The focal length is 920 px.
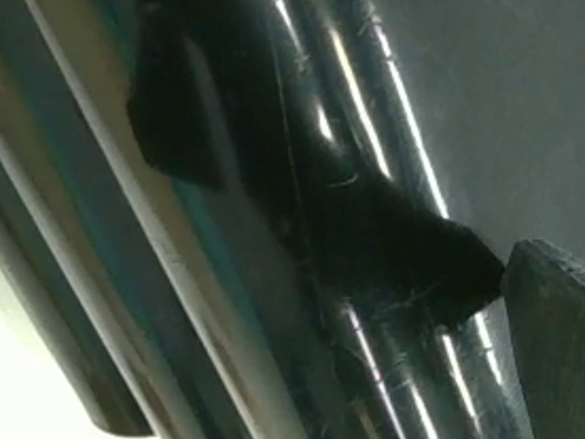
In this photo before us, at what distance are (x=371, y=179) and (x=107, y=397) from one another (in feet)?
0.518

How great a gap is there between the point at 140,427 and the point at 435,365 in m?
0.139

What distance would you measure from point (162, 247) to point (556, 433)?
2.73 inches

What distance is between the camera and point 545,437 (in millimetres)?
133

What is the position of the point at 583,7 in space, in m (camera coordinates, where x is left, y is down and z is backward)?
(-0.051, -0.037, -0.159)

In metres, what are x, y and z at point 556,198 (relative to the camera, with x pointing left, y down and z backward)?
(-0.045, -0.004, -0.160)

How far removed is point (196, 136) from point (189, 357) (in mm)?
82

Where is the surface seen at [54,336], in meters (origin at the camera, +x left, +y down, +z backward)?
(0.071, 0.034, -0.271)

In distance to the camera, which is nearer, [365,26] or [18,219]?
[365,26]

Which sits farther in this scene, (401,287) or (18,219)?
(18,219)

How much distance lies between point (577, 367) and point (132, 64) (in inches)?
2.93

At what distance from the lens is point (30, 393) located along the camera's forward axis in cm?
30.2

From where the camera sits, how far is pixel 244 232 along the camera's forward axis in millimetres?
143

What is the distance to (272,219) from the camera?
14.1 centimetres

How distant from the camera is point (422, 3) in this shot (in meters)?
0.137

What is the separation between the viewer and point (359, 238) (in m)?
0.142

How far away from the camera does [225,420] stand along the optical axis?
0.213 meters

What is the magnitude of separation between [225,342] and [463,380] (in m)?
0.040

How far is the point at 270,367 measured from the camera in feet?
0.515

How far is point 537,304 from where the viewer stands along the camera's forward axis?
0.135m
